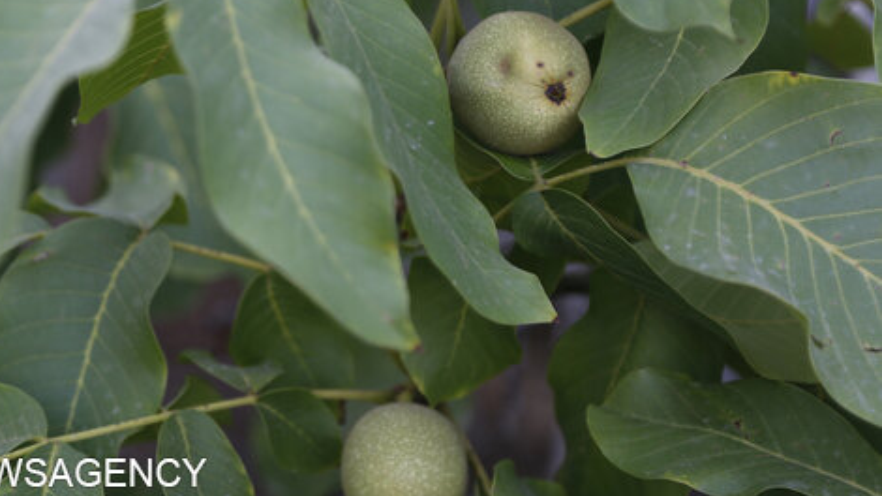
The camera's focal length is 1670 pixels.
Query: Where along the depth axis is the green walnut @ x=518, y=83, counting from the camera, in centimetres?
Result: 48.6
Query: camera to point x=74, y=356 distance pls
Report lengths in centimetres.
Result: 50.9
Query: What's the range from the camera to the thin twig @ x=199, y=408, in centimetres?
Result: 52.2
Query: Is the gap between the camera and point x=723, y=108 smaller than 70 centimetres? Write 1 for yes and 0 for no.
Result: 1
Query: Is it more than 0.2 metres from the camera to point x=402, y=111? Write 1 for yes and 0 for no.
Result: 1
